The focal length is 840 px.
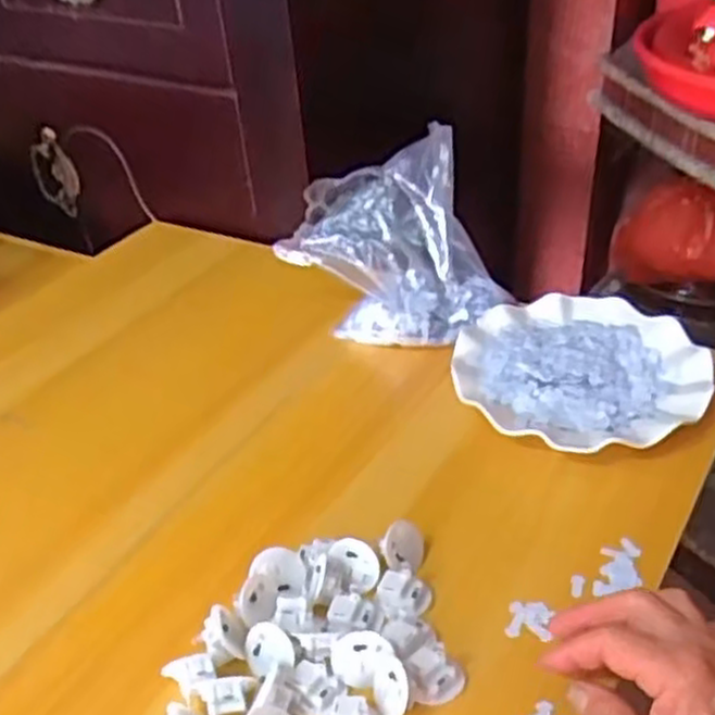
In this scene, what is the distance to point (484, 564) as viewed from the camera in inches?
19.18

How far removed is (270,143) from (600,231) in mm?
702

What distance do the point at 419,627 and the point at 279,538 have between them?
0.425ft

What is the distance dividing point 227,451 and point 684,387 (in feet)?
1.07

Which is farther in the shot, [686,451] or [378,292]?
[378,292]

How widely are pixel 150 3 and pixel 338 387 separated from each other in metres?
0.40

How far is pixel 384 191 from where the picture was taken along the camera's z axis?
2.220ft

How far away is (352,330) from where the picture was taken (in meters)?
0.71

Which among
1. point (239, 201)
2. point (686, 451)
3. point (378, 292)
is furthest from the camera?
point (239, 201)

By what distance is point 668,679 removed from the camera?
0.33m

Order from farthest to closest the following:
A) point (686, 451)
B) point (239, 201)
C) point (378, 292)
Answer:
point (239, 201)
point (378, 292)
point (686, 451)

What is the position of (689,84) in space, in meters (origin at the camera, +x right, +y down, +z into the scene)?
(0.346, -0.270, 0.926)

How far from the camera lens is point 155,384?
67.3cm

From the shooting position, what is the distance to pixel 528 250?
1289 millimetres

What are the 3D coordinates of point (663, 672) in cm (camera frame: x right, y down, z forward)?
(13.3, 13.6, 33.7)

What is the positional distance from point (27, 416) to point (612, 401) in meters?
0.43

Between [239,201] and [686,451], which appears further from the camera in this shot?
[239,201]

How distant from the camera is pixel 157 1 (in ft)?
2.67

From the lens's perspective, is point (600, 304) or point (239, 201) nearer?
point (600, 304)

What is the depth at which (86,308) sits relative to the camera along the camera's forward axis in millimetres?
773

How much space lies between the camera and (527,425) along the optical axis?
1.898ft

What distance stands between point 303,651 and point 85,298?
46.9 centimetres

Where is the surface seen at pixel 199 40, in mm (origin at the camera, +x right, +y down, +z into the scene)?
(-131, -259, 811)
